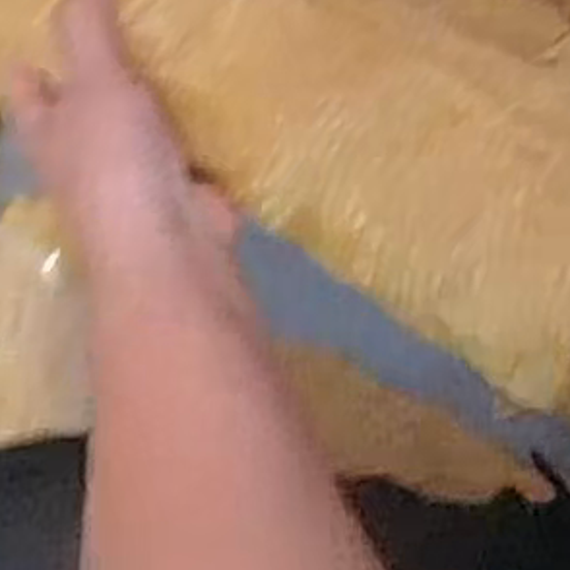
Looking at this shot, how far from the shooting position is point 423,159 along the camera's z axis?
39.8 centimetres

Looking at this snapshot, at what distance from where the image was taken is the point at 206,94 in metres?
0.413

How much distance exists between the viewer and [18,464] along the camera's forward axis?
454 millimetres

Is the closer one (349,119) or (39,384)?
(349,119)

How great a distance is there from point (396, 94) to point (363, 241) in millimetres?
54

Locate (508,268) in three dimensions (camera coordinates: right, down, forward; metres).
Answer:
(0.078, -0.006, 0.393)

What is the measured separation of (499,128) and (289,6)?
0.090m

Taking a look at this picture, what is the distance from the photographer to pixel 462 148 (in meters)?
0.395

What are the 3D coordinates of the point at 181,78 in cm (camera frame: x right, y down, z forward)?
(-3.8, -7.6, 41.6)

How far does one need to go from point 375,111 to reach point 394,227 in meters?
0.042

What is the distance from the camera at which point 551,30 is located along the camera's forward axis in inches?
16.54

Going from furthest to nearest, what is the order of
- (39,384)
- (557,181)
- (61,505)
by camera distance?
(39,384) > (61,505) > (557,181)

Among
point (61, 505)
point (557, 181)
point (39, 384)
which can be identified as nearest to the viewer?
point (557, 181)

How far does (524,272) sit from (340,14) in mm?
116

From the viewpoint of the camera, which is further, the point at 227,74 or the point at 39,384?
the point at 39,384

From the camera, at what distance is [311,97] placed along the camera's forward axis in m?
0.407

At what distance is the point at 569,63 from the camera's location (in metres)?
0.416

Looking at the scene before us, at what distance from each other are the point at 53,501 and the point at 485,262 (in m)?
0.190

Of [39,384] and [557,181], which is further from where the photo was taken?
[39,384]

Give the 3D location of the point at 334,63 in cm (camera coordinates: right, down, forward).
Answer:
(1.8, -8.0, 40.6)

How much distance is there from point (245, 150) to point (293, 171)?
0.019 metres

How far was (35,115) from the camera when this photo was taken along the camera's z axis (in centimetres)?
42.1

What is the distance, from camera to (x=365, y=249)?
0.405 metres
